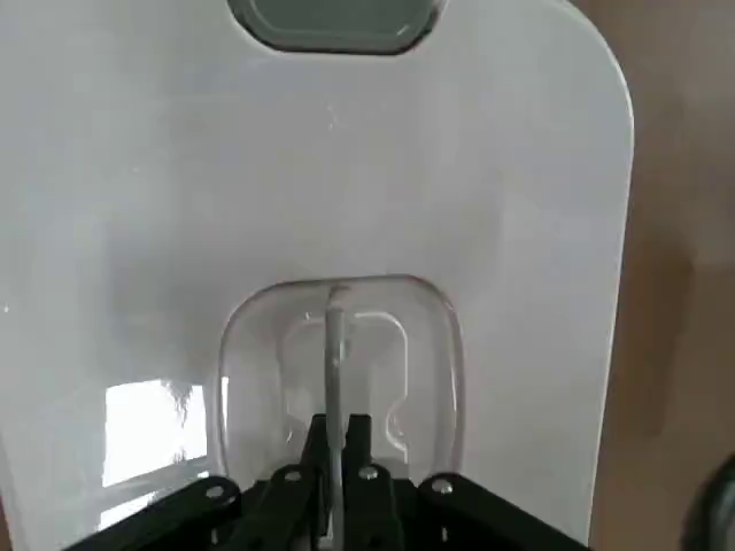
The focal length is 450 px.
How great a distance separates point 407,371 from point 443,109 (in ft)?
0.315

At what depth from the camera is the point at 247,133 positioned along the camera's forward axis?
0.138 meters

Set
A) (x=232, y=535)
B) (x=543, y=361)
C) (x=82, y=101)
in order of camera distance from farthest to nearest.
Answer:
(x=543, y=361), (x=82, y=101), (x=232, y=535)

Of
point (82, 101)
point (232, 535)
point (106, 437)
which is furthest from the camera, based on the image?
point (106, 437)

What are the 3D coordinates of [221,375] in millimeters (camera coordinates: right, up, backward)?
(-52, -34, -155)

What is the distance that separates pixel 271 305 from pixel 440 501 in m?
0.083

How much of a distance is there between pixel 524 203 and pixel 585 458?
0.403 ft

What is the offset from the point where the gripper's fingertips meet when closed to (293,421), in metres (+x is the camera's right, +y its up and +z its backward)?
(-0.020, 0.001, -0.010)

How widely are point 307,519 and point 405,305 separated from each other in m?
0.080

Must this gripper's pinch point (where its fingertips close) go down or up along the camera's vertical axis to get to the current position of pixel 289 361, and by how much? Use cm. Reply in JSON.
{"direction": "up", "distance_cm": 2.5}

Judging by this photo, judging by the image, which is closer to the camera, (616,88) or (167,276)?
(167,276)

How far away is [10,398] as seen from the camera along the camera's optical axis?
13.7 centimetres

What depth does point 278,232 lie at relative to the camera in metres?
0.145

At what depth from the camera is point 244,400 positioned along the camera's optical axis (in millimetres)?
159

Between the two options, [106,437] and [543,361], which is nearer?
[106,437]

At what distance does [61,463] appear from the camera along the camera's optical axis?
14.5 centimetres

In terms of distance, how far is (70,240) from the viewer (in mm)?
131

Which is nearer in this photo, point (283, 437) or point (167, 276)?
point (167, 276)

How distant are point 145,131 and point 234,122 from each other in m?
0.026

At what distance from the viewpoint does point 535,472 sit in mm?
198

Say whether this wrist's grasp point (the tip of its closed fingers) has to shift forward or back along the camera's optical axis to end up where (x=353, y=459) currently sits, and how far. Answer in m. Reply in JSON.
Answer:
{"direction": "back", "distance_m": 0.037}

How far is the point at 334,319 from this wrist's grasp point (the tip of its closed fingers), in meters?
0.040

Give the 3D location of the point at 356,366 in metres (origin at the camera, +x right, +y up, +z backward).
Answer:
(-0.005, -0.033, -0.165)

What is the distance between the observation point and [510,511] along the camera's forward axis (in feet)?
0.305

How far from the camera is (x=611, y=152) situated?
0.570 ft

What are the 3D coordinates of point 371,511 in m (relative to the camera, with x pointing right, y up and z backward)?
(0.000, -0.047, -0.089)
